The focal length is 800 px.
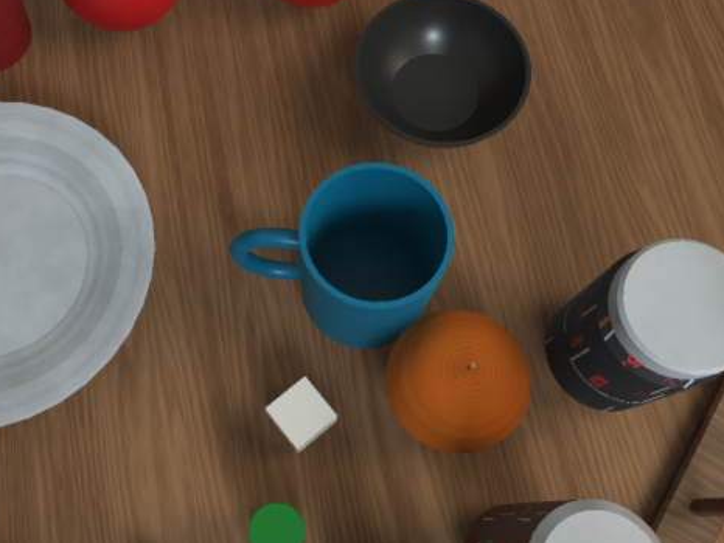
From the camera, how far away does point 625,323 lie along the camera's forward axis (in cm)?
35.1

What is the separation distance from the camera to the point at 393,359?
40.4 centimetres

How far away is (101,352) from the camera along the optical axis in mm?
423

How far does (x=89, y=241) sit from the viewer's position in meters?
0.45

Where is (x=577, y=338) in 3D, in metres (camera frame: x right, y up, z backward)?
(0.104, -0.033, -0.399)

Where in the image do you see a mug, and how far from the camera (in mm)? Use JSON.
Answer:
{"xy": [361, 252], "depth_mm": 463}

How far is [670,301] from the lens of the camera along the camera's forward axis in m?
0.35

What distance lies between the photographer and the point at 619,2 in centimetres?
52.8

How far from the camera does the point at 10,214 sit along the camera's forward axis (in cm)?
45.6

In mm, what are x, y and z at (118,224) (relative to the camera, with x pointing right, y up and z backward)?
(-140, 27, -450)

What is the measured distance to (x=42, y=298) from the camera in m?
0.44
